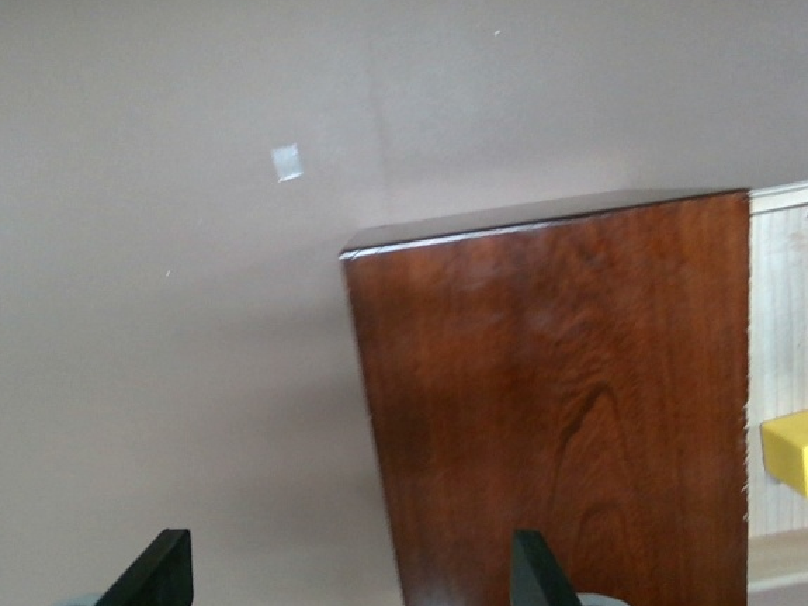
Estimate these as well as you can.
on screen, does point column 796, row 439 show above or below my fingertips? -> above
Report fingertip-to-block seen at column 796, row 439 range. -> 435 mm
